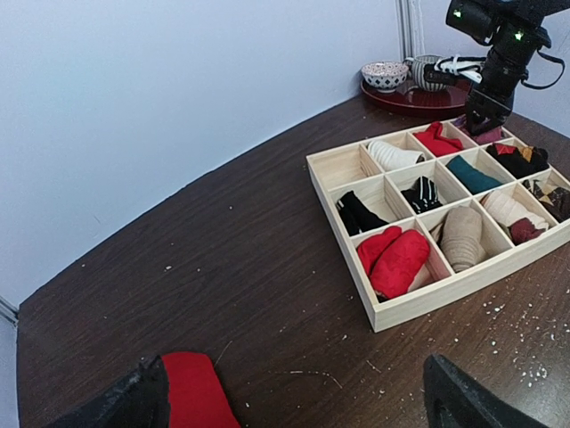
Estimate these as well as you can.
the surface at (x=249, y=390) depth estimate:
27.1 cm
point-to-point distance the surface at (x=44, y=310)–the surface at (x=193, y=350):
35.8 cm
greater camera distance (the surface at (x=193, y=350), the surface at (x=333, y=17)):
the surface at (x=333, y=17)
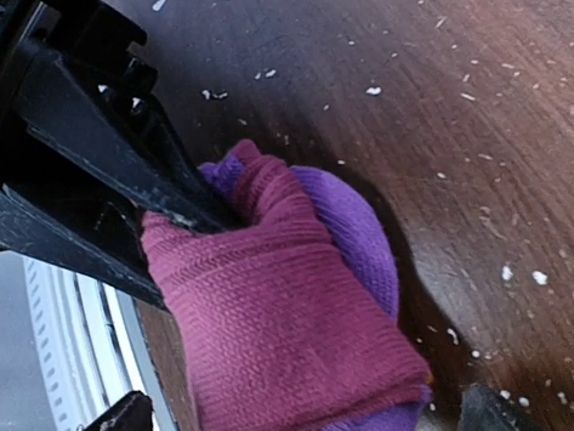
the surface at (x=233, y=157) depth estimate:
13.2 cm
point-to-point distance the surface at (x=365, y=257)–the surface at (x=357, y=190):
2.8 cm
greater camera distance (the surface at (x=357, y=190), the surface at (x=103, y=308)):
the surface at (x=103, y=308)
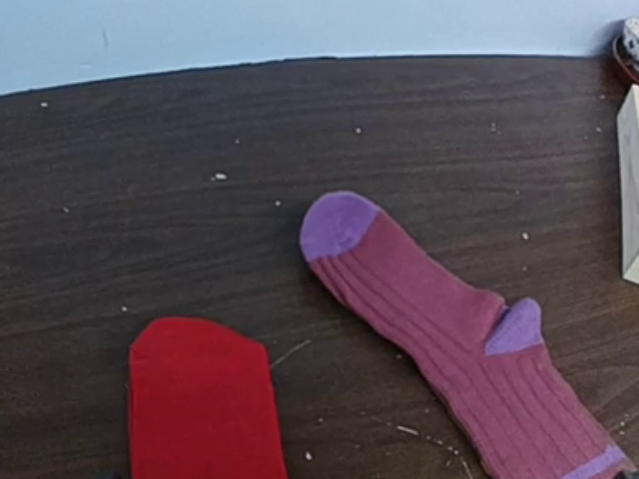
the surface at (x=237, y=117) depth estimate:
50.1 cm
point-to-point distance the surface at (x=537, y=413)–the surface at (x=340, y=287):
15.1 cm
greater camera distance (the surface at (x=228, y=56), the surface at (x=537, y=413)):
the surface at (x=228, y=56)
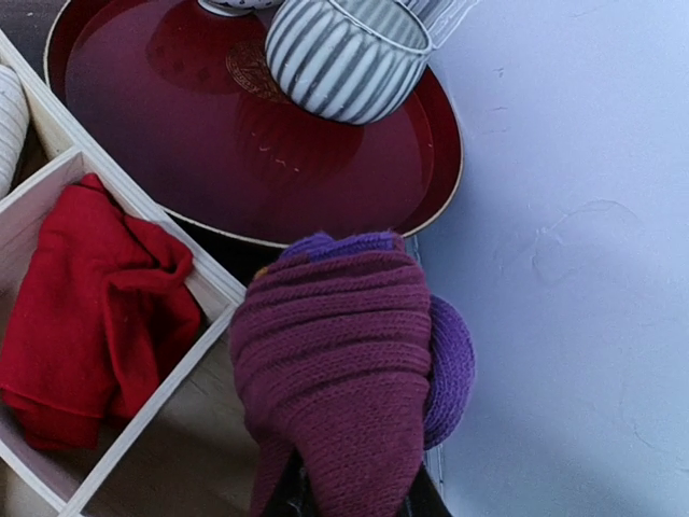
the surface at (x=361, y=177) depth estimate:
23.5 cm
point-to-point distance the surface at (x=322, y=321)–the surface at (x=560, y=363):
16.2 cm
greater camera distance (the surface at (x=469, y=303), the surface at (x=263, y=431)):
the surface at (x=469, y=303)
